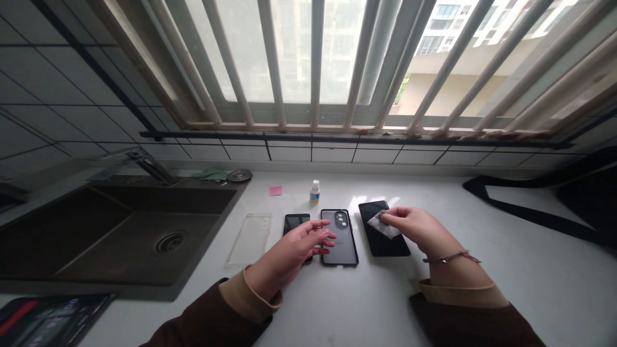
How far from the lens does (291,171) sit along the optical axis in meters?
0.583

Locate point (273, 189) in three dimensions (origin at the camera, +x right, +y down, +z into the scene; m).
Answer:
(-0.132, 0.068, 0.509)

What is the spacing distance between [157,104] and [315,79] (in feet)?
1.414

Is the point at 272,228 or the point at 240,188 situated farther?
the point at 240,188

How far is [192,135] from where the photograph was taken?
0.498 meters

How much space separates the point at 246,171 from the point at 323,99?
0.443 meters

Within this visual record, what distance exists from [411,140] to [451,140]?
0.390 ft

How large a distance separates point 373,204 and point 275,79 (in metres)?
0.493

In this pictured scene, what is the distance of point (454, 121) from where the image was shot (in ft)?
1.472

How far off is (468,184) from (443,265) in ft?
1.606

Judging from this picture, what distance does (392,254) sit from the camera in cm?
31.2

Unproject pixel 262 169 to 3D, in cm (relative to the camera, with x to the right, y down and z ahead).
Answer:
(-19.1, -2.3, 57.7)

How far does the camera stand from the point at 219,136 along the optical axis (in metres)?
0.501

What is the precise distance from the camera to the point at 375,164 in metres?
0.576

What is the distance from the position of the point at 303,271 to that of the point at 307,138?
45.5cm

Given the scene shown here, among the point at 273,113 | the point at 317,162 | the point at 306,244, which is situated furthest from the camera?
the point at 317,162

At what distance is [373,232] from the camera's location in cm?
35.4

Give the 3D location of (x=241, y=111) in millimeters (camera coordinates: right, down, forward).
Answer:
(-205, -241, 442)

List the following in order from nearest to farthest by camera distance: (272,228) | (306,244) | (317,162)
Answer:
(306,244) → (272,228) → (317,162)

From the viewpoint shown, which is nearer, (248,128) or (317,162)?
(248,128)

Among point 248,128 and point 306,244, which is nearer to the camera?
point 306,244

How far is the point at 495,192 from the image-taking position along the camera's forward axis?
1.570 ft

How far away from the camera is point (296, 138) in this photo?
49.6 cm
